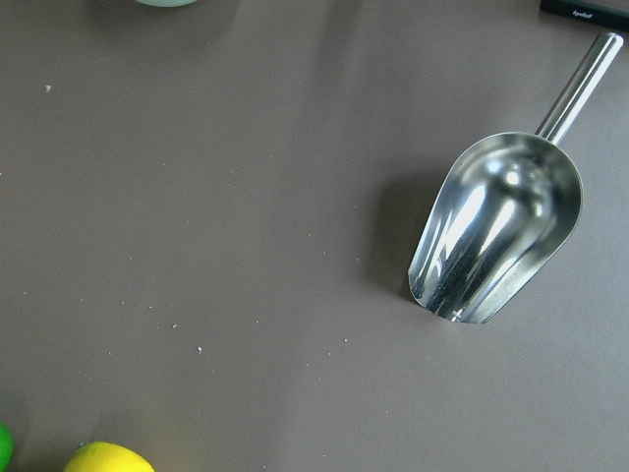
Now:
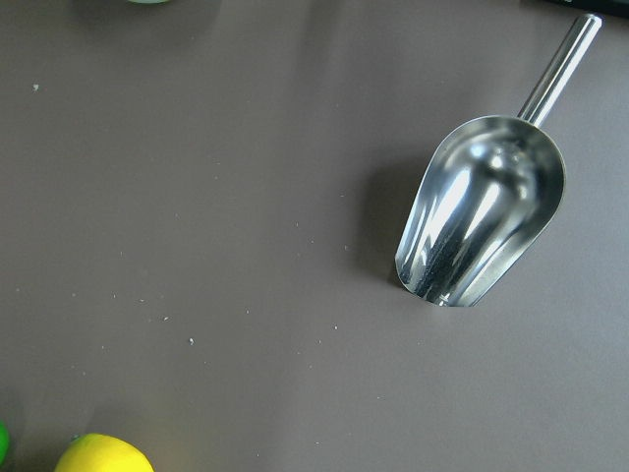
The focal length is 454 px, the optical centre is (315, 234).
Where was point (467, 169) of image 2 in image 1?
[483, 185]
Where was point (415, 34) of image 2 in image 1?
[432, 46]
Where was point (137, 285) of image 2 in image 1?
[146, 292]
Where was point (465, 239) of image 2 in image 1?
[479, 255]
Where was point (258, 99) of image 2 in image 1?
[273, 107]
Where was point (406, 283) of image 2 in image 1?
[418, 298]
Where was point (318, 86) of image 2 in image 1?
[334, 95]
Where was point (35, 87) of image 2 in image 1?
[48, 87]
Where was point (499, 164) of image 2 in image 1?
[515, 180]
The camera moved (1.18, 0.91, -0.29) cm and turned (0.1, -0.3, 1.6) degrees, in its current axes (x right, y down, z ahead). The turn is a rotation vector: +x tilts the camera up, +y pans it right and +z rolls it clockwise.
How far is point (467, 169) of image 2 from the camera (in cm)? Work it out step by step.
Match in image 1: (483, 185)
Lens distortion: small
Corrected for the turn = (483, 185) rotated by (-0.1, 0.3, -1.6) degrees = (484, 181)
Parallax in x = 484 - 467 = 17 px
Pixels from centre = 484 - 315 = 169 px
Depth = (focal length * move right - pixels from centre * move ahead) / parallax = (454 * 1.18 - 169 * (-0.29)) / 17 = (535.72 - (-49.01)) / 17 = 584.73 / 17 = 34.4 cm
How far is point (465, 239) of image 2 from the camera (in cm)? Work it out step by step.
Match in image 1: (479, 255)
Lens distortion: small
Corrected for the turn = (479, 255) rotated by (-0.1, 0.3, -1.6) degrees = (482, 251)
Parallax in x = 482 - 465 = 17 px
Pixels from centre = 482 - 315 = 167 px
Depth = (focal length * move right - pixels from centre * move ahead) / parallax = (454 * 1.18 - 167 * (-0.29)) / 17 = (535.72 - (-48.43)) / 17 = 584.15 / 17 = 34.4 cm
